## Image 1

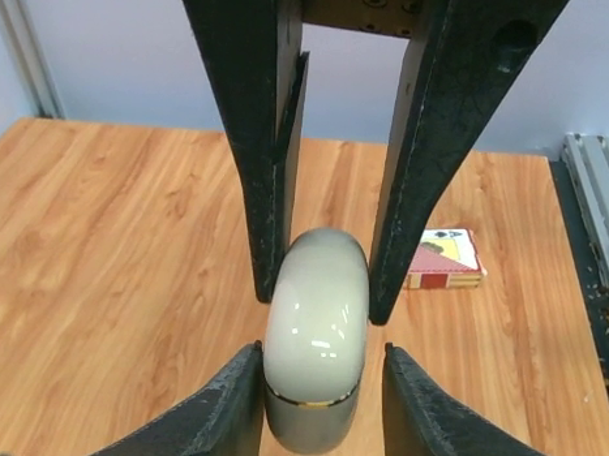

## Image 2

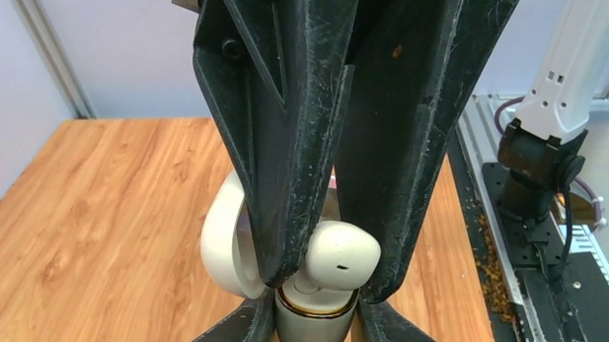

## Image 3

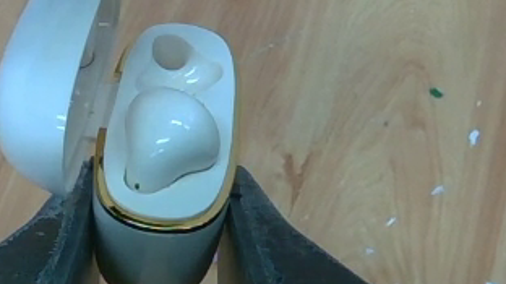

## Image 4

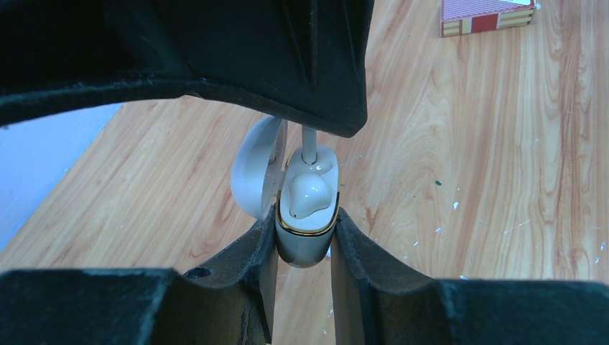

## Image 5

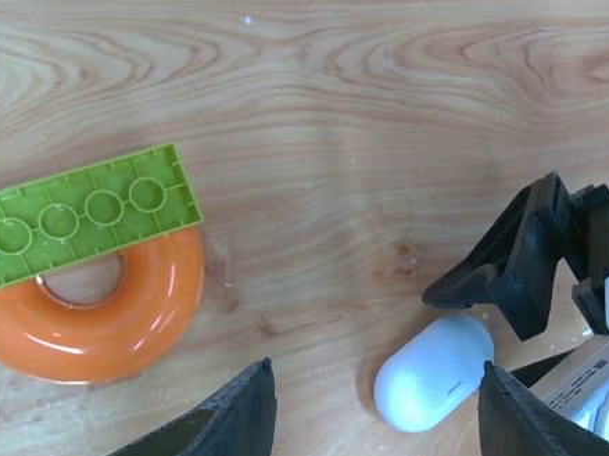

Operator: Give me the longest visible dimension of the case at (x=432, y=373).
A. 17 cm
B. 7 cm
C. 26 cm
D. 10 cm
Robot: B. 7 cm
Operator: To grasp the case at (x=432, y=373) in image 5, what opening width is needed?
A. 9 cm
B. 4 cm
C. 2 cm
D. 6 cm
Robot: B. 4 cm
